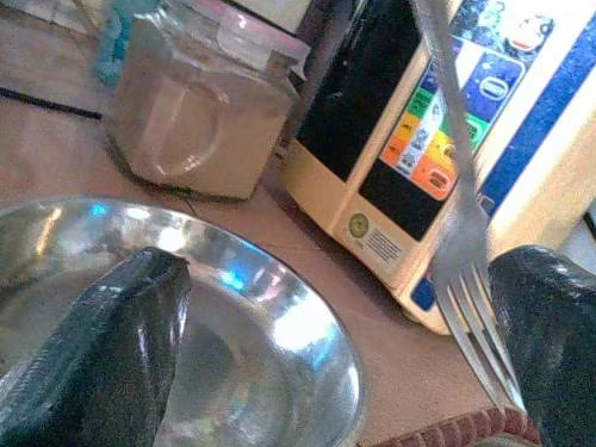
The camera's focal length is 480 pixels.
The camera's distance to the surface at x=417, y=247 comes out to 335 mm.
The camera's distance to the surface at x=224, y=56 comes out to 326 mm.
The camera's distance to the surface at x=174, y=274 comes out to 90 mm.
